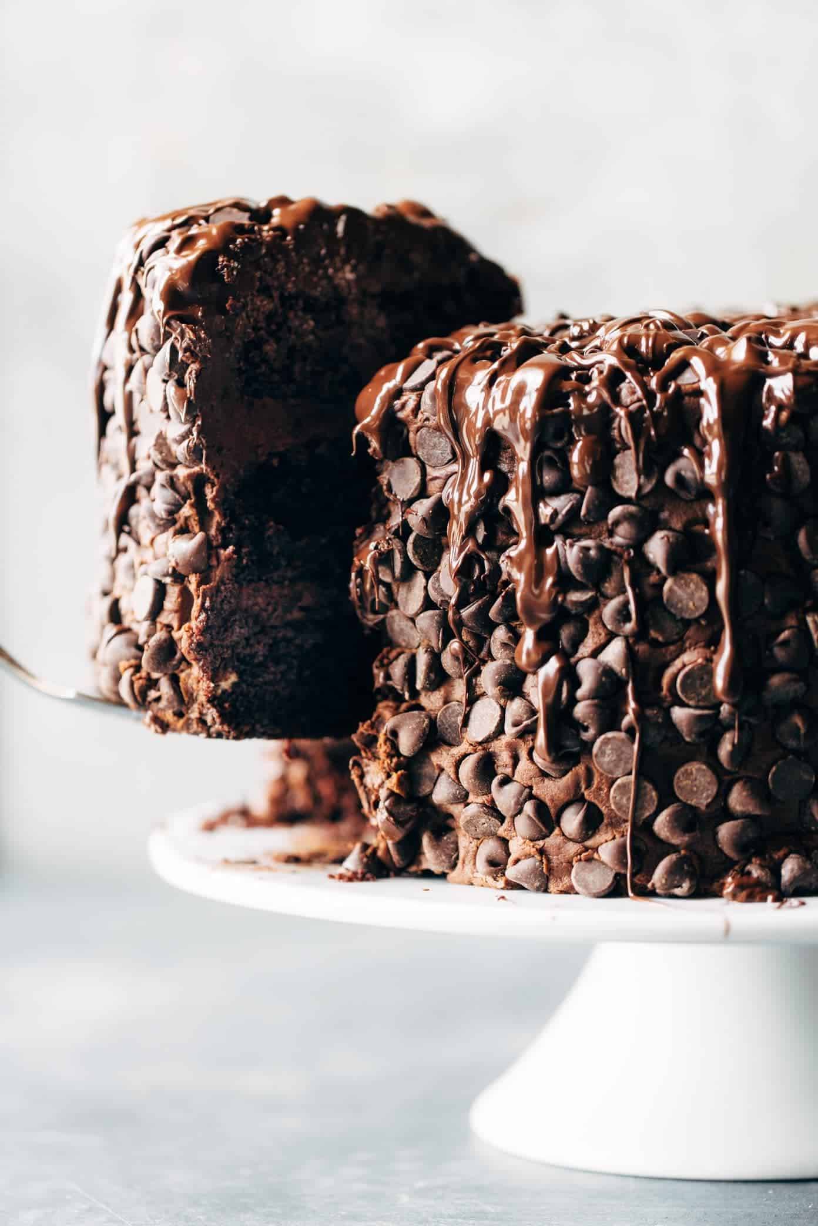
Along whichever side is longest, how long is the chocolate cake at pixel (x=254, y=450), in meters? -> My estimate is 0.125m.
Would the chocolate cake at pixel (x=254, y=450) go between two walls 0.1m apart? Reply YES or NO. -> YES.
